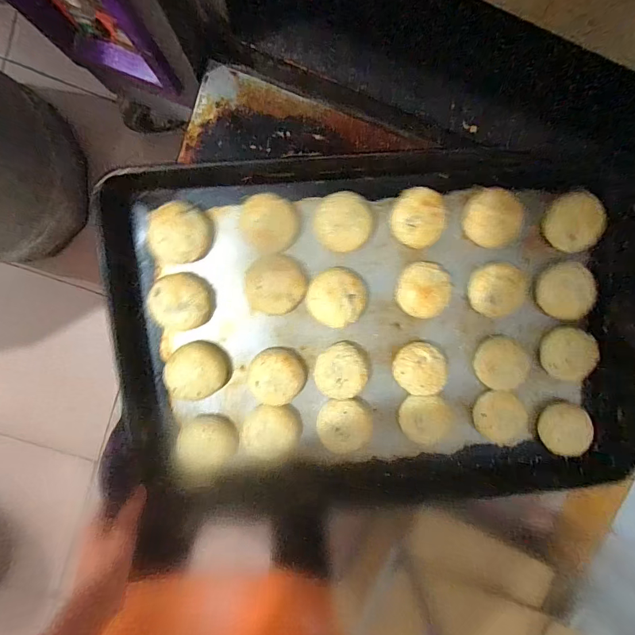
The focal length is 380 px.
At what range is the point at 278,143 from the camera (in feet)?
1.436

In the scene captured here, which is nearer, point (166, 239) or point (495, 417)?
point (166, 239)

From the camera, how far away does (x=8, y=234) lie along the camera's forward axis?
636mm

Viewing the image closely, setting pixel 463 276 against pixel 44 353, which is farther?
pixel 44 353

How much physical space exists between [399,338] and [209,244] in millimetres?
253

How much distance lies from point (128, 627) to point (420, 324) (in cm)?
52.7

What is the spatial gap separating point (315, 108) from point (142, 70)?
226 mm

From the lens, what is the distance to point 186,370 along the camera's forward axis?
426mm

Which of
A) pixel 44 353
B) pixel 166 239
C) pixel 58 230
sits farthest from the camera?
pixel 44 353

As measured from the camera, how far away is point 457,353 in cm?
48.5

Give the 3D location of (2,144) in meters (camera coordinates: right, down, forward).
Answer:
(-0.471, -0.258, 0.559)

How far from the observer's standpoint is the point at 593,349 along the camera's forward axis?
45.9 cm

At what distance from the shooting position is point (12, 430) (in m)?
1.009

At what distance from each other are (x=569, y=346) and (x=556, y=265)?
0.325 feet

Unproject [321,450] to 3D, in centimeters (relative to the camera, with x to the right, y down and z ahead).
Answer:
(0.5, 16.5, 46.7)

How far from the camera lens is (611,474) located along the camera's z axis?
0.484 m

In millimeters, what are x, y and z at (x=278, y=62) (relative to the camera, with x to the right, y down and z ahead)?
(-44, -287, 430)

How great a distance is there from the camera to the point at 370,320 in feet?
1.536

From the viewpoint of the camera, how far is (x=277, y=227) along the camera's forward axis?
41.0 centimetres

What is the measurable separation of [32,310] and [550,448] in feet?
3.719

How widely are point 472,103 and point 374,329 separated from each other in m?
0.282

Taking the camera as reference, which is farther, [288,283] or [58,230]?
[58,230]

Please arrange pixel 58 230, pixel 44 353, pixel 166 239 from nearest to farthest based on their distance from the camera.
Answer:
1. pixel 166 239
2. pixel 58 230
3. pixel 44 353
